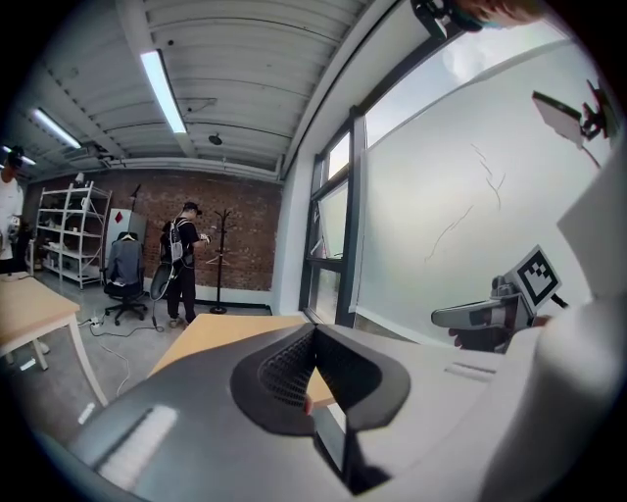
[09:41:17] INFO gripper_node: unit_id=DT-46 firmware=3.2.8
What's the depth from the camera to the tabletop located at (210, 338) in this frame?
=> Looks like 1.6 feet.
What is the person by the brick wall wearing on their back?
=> A backpack
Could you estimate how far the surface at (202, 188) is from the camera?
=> Roughly 7.4 feet from the viewpoint.
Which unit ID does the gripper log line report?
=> The log line reports the unit ID DT-46.
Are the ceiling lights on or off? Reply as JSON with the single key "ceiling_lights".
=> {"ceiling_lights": "on"}
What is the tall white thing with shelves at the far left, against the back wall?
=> A shelving unit
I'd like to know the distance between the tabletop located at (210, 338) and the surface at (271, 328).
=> The distance is about 1.0 feet.
